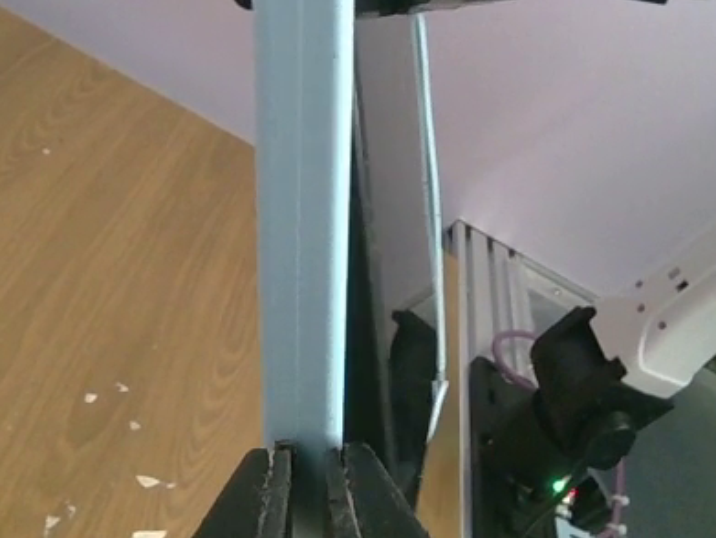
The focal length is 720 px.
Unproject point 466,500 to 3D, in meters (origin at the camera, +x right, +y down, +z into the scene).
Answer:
(0.078, 0.170, 0.543)

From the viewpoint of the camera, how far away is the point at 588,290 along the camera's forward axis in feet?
2.831

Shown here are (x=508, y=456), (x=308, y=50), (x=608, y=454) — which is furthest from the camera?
(x=508, y=456)

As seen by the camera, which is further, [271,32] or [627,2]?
[627,2]

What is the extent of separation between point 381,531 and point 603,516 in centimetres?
58.7

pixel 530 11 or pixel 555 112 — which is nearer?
pixel 530 11

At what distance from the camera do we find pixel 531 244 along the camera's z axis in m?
0.833

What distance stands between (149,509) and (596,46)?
1.843ft

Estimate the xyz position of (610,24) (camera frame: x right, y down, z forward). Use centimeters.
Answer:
(23.2, -22.6, 67.0)

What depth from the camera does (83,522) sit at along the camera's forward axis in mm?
378

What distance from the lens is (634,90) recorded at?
708 mm

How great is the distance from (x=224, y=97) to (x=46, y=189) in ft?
0.867

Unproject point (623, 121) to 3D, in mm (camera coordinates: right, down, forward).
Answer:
(263, -147, 729)

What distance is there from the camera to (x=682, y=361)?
0.464 m

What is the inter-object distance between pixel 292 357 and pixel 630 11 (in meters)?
0.670

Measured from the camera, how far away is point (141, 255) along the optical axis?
0.530 metres

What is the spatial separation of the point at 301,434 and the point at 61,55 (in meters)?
0.646

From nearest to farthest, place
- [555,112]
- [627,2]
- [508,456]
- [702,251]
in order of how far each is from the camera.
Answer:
[702,251] < [508,456] < [627,2] < [555,112]

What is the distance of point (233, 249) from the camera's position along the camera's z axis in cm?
58.9

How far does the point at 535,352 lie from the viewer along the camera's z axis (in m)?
0.538

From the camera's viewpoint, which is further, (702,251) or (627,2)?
(627,2)

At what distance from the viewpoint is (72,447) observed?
40.1 centimetres

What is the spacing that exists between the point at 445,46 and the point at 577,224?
257mm
